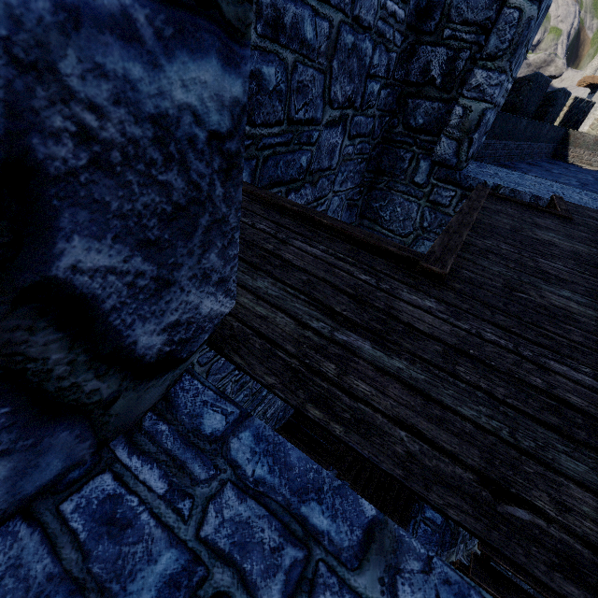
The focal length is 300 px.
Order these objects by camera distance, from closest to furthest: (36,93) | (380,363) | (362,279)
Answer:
(36,93) < (380,363) < (362,279)

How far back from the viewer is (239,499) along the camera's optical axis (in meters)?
0.78

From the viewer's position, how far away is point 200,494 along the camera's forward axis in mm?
775

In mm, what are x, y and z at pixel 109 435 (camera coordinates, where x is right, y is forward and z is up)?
(-516, 816, -374)

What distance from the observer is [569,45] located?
6869 cm

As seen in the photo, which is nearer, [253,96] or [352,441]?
[352,441]

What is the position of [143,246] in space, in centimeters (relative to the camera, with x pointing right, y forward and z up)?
(-32, 62, 11)

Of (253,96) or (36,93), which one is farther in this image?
(253,96)

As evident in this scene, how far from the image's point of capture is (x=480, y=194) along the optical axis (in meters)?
3.80

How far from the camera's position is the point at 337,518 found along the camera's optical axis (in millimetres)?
788

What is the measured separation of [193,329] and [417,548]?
2.74ft

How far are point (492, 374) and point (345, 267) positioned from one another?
92 centimetres

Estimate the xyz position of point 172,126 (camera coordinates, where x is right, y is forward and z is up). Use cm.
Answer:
(-24, 56, 32)

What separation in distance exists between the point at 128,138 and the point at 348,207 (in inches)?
234

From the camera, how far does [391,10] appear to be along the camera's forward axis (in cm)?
404

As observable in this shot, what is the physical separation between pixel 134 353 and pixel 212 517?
449 millimetres

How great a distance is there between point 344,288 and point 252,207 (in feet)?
3.53

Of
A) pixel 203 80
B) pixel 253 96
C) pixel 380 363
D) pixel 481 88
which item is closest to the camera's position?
pixel 203 80

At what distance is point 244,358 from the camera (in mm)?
1127

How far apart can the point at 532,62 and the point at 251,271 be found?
87.1m

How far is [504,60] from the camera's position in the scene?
4332 mm

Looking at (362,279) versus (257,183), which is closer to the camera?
(362,279)

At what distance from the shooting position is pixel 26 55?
365mm
